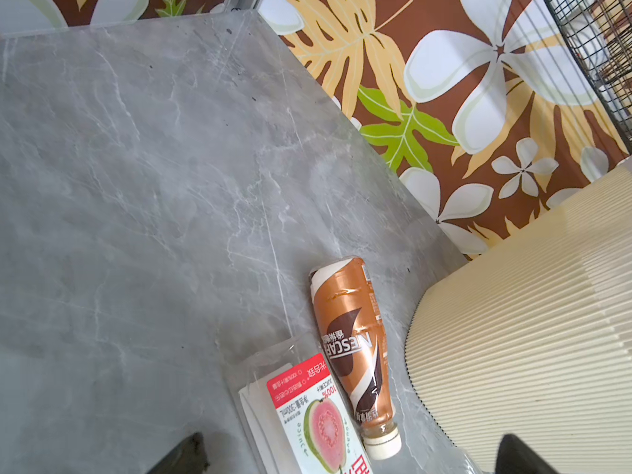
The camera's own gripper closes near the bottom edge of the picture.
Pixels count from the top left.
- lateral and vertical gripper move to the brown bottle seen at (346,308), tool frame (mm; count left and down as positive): (2, 58)
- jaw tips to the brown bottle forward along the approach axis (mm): 170
